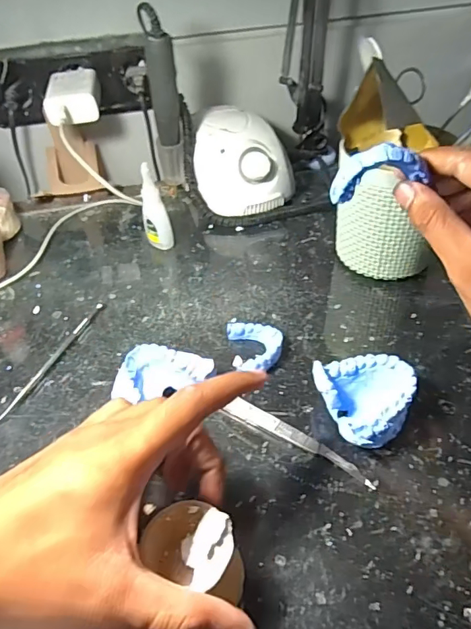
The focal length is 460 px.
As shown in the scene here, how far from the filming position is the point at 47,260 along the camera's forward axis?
1.590 ft

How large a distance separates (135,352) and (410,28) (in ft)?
1.657

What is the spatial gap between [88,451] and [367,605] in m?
0.167

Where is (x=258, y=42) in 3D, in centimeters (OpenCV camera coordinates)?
(2.7, -31.2, 53.5)

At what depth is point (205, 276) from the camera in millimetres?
448

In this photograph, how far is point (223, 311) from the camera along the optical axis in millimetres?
411

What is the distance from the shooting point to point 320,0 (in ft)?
1.530

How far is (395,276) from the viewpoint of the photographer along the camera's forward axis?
1.352ft

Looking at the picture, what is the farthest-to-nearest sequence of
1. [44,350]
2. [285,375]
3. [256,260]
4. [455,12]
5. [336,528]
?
[455,12] → [256,260] → [44,350] → [285,375] → [336,528]

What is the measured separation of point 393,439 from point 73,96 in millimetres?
446

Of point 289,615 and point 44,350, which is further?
point 44,350

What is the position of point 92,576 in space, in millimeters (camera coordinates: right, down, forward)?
(-59, 107, 188)

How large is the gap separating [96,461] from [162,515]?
2.19 inches

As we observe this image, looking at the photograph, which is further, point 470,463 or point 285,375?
point 285,375

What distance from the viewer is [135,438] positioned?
0.213 m

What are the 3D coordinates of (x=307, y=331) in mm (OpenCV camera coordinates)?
(60, 14, 385)

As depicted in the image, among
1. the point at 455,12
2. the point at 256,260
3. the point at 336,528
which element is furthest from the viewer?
the point at 455,12

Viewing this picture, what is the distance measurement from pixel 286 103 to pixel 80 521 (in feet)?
1.688

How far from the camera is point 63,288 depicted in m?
0.448

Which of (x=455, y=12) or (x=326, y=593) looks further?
(x=455, y=12)

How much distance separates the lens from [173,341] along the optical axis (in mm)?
387

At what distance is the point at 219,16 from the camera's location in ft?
2.553

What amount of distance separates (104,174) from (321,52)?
303mm
